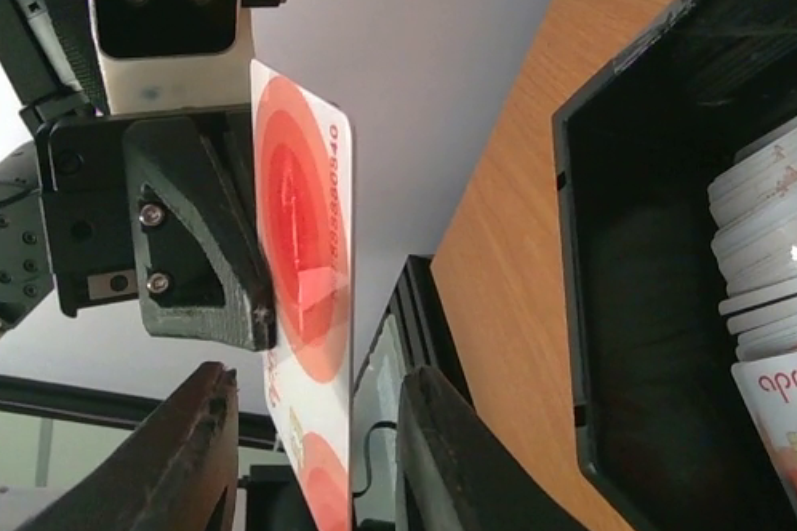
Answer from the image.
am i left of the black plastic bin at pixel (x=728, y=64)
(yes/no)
yes

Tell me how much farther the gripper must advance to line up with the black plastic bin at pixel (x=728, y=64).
14.4 cm

